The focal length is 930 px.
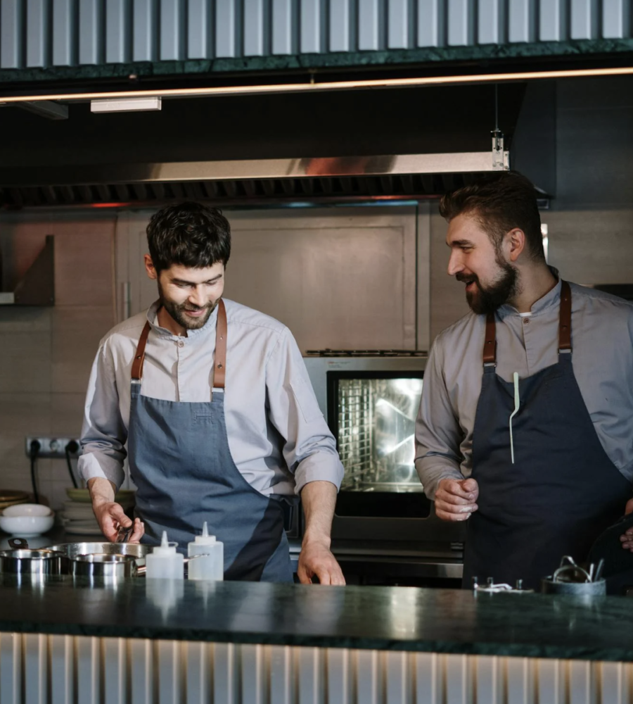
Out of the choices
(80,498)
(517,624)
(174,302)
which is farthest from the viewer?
(80,498)

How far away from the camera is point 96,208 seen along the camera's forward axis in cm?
418

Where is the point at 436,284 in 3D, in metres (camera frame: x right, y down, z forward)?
(0.51, -0.28, 3.92)

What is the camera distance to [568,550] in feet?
7.66

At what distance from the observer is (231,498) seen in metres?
2.36

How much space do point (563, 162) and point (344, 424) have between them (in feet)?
4.81

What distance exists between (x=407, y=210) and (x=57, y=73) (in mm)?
2412

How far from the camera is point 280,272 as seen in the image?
160 inches

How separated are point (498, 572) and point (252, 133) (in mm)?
1675

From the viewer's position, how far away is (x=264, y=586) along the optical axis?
5.67ft

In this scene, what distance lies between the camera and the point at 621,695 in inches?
53.9

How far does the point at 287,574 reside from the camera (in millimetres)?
2414

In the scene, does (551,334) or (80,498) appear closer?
(551,334)

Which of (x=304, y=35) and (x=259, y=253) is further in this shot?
(x=259, y=253)

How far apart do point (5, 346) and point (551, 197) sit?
99.4 inches

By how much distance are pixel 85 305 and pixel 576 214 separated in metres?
2.19

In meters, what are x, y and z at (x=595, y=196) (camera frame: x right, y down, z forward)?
(1.16, -0.65, 3.86)

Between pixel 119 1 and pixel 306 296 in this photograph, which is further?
pixel 306 296

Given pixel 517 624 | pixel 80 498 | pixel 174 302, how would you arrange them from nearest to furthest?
pixel 517 624, pixel 174 302, pixel 80 498

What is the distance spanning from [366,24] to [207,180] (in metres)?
1.74

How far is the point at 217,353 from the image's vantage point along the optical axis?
7.95 ft

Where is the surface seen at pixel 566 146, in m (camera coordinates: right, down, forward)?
(1.04, -0.86, 3.88)

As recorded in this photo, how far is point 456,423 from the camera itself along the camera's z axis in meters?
2.59
